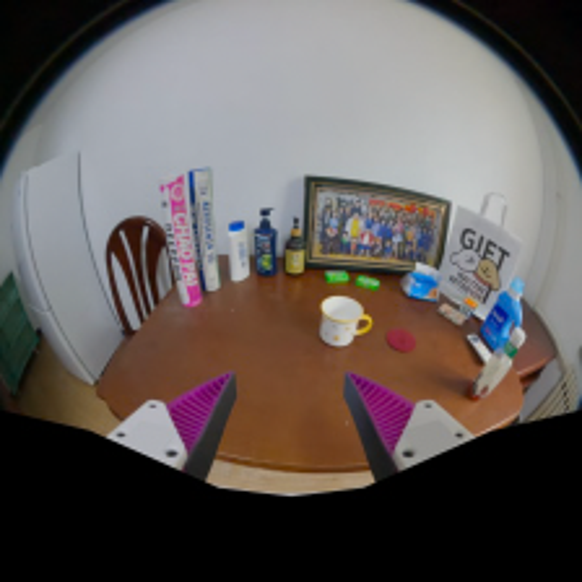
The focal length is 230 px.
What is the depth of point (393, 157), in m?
0.696
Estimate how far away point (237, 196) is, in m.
0.804
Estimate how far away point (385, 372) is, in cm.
46.3
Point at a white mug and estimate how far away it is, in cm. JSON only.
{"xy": [339, 331], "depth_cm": 50.4}
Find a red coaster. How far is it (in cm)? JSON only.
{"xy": [401, 341], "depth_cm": 54.3}
